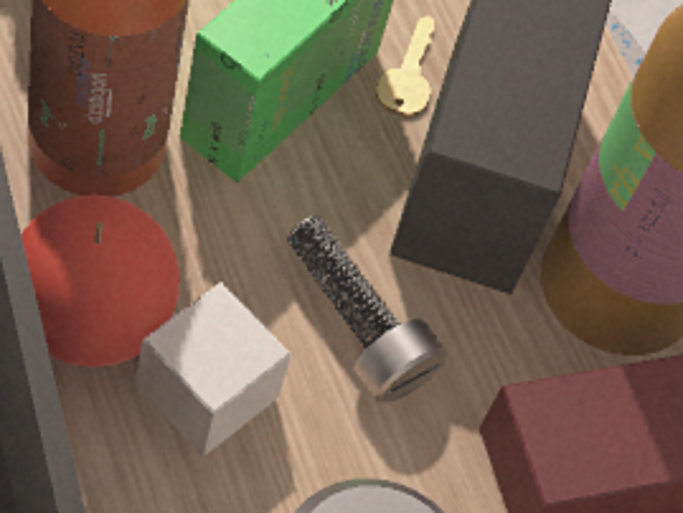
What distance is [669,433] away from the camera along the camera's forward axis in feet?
2.124

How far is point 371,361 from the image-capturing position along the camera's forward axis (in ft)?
2.154

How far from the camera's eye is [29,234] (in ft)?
2.079

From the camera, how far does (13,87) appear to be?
28.25 inches

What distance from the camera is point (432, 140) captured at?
649 millimetres

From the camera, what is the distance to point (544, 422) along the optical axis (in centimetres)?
64.2

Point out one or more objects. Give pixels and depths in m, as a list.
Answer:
- box [290, 41]: 0.664 m
